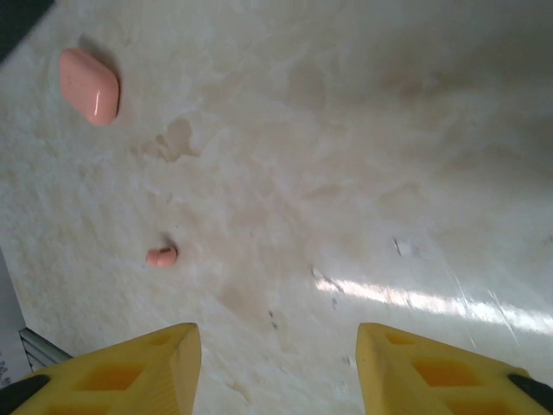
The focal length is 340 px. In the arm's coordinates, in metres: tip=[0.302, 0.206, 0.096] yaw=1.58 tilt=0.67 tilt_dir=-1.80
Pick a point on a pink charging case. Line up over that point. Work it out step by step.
Pink charging case: at (89, 86)
Spot straight below the gripper: (389, 243)
Error right in the image ≈ -0.215 m
Error up in the image ≈ 0.075 m
Image right, in the arm's axes = (cos(yaw), sin(yaw)) = (cos(1.58), sin(1.58)) = (-0.009, 1.000)
Image up, in the arm's axes = (-sin(yaw), cos(yaw)) = (-1.000, -0.009)
Move = error right × image right + error up × image up = -0.215 × (-0.009, 1.000) + 0.075 × (-1.000, -0.009) = (-0.073, -0.216) m
New position = tip + move = (0.302, 0.206) + (-0.073, -0.216) = (0.229, -0.010) m
Distance to move = √((-0.073)² + (-0.216)²) = 0.228 m
Lined up already (within 0.02 m)? 0.228 ≥ 0.02, so no
